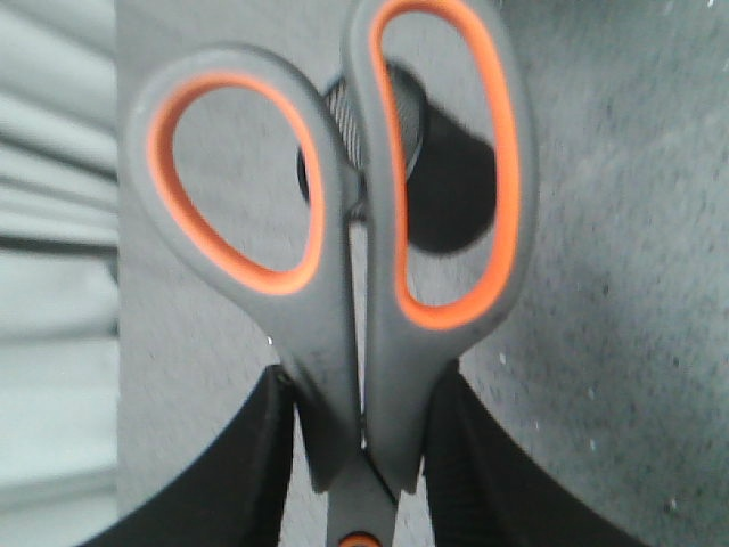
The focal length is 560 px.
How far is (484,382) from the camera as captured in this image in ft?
1.075

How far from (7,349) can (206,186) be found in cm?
23.4

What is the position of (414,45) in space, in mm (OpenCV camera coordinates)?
(37, -154, 423)

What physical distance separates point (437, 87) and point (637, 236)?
0.177 meters

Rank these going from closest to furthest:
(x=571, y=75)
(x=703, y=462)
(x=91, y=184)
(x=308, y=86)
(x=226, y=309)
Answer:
(x=308, y=86) < (x=703, y=462) < (x=571, y=75) < (x=226, y=309) < (x=91, y=184)

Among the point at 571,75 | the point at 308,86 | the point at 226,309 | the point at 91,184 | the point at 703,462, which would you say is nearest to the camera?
the point at 308,86

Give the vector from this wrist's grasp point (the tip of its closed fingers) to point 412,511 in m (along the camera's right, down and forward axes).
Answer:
(0.029, 0.123, 0.224)

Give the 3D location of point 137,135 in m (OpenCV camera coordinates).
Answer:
(-0.039, -0.020, 0.097)

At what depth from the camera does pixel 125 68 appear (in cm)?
72.4

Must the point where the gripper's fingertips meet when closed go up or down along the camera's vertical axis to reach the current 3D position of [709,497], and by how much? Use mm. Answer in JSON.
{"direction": "down", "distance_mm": 75}

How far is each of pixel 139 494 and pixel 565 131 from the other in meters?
0.467

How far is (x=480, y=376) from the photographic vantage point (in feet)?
1.084

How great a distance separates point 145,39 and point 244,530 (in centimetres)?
75.7

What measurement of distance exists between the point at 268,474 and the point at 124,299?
1.895ft

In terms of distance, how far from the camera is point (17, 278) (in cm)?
57.6

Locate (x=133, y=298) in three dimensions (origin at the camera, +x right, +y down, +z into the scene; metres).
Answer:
(-0.242, 0.049, 0.591)

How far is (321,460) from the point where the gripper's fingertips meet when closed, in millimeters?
13

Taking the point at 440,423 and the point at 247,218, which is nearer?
the point at 440,423

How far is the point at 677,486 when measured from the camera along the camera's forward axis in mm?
258

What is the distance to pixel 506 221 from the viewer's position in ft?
0.346

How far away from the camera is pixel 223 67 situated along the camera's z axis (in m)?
0.094

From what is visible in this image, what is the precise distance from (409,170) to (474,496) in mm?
210

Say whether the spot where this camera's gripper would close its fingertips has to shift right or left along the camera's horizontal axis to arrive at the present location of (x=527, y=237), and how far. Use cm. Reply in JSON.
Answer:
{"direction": "right", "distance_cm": 3.1}

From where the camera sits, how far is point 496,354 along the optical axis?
0.327 metres

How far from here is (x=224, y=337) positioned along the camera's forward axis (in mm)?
485

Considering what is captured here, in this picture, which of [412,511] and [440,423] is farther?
[412,511]
